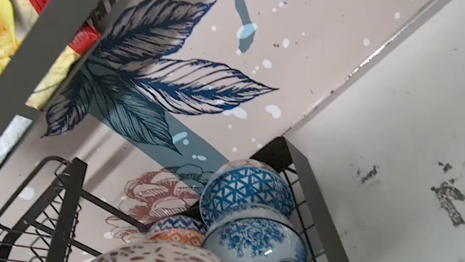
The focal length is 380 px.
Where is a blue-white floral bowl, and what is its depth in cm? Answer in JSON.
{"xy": [257, 242], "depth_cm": 46.6}
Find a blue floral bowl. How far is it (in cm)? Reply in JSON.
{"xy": [242, 187], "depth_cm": 44.4}
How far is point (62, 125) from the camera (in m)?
0.60
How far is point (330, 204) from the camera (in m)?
0.46
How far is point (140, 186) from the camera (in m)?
0.68
